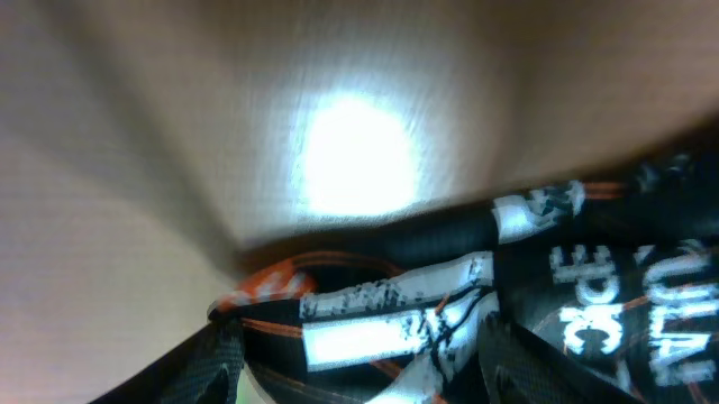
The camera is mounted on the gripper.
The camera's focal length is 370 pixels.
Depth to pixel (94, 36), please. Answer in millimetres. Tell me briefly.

Pixel (94, 36) appears at a camera distance of 58 millimetres.

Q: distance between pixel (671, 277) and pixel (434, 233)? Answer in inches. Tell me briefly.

distance from pixel (671, 277) to pixel (434, 233) is roughly 2.2 inches

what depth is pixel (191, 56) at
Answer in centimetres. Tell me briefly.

Pixel (191, 56) appears at a camera distance of 6.1 centimetres.

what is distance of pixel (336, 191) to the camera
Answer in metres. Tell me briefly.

The z-distance from the camera to pixel (336, 191) is 0.085 metres.

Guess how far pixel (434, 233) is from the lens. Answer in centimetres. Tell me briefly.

In this image, the depth of pixel (434, 233) is roughly 9.3 centimetres.

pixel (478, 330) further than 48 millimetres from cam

Yes

